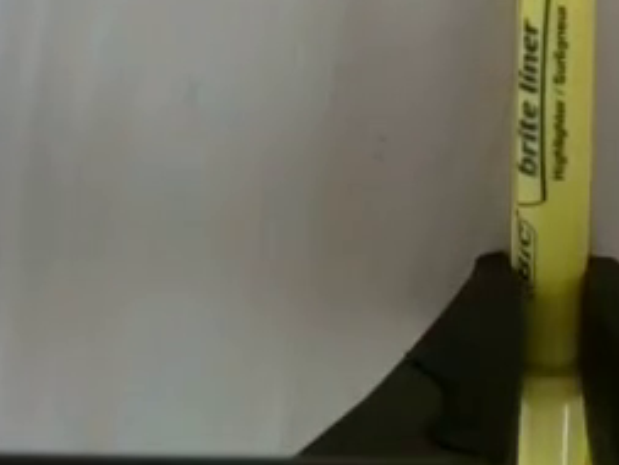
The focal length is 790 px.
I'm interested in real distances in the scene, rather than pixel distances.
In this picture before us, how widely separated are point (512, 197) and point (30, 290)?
65mm

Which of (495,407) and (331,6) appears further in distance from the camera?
(331,6)

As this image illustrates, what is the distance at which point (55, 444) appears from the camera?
118mm

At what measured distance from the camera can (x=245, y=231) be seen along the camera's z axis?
108 mm

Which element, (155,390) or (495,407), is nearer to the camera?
(495,407)

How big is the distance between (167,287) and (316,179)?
0.98 inches

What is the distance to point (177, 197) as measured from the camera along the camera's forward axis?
0.108 metres

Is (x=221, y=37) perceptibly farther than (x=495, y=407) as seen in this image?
Yes

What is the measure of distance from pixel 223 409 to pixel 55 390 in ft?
0.074

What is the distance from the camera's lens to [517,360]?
77 mm

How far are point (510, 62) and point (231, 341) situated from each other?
5.3 cm

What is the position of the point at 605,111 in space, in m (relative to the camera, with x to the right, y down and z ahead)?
(0.039, -0.016, 0.098)

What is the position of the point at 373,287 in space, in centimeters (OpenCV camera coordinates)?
(0.9, 0.7, 10.9)

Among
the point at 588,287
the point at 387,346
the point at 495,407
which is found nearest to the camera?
the point at 495,407

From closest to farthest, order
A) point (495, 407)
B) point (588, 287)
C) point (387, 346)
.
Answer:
point (495, 407)
point (588, 287)
point (387, 346)

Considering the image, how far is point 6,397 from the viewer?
11.7cm

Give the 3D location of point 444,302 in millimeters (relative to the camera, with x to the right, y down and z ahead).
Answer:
(19, 9, 108)

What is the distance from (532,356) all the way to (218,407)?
4.5 centimetres

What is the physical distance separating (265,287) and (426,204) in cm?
2.5

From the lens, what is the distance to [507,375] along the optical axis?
0.240ft

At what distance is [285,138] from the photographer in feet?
0.342

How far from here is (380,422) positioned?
6.4cm

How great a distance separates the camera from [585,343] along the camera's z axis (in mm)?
77
